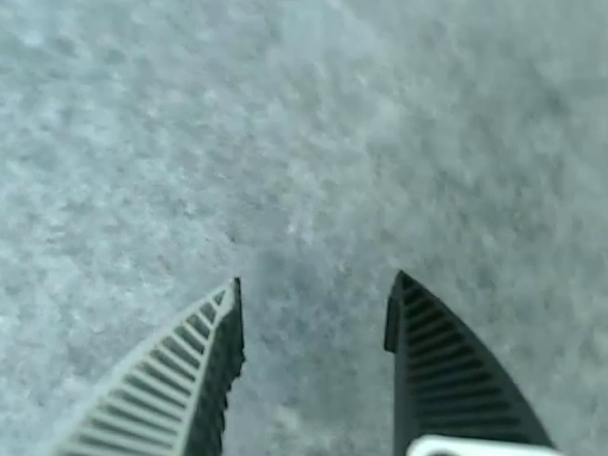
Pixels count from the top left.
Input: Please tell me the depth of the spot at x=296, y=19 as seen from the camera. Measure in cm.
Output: About 12.8 centimeters.
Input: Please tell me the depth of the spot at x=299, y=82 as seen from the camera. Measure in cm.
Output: About 13.0 centimeters.
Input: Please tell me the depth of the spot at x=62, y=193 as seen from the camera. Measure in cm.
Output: About 12.8 centimeters.
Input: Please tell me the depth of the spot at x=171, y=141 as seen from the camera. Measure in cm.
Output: About 12.9 centimeters.
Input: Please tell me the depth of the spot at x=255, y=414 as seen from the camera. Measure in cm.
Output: About 14.0 centimeters.
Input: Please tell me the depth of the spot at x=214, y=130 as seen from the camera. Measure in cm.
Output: About 12.9 centimeters.
